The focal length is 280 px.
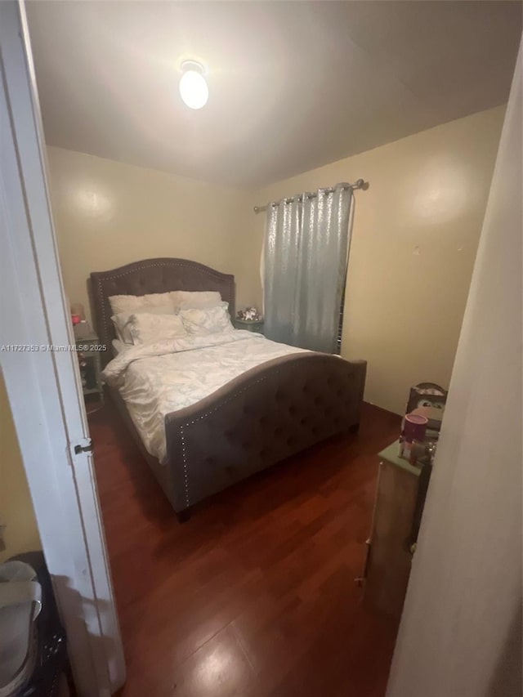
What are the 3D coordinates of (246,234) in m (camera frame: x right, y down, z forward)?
(-0.20, -1.51, 3.73)

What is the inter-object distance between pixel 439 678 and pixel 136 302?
2989 millimetres

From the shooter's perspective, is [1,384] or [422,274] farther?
[422,274]

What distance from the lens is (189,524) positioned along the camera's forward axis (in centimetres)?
153

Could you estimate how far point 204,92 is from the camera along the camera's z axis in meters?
1.46

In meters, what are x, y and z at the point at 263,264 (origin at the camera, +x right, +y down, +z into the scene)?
(0.03, -1.06, 3.54)

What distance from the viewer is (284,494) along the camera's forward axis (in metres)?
1.74

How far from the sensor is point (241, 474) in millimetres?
1682

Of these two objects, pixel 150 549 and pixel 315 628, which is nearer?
pixel 315 628

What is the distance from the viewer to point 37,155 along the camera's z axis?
0.53 m

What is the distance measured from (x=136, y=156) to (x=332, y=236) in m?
1.96

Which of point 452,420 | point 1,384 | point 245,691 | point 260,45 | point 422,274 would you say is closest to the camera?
point 452,420

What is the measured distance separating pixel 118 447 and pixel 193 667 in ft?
5.00

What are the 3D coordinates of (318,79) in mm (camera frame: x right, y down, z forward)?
(311, -1472, 1538)

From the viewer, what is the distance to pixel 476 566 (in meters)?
0.42

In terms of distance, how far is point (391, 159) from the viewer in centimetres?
233

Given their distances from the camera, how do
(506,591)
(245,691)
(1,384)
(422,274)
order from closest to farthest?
(506,591) → (1,384) → (245,691) → (422,274)

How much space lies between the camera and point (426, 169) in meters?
2.16

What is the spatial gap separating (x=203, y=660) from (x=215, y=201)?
3764mm

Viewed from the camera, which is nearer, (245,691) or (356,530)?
(245,691)

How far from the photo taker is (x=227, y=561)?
1.34 meters

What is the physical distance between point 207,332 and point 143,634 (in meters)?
2.18

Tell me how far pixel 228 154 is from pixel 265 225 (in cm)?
108
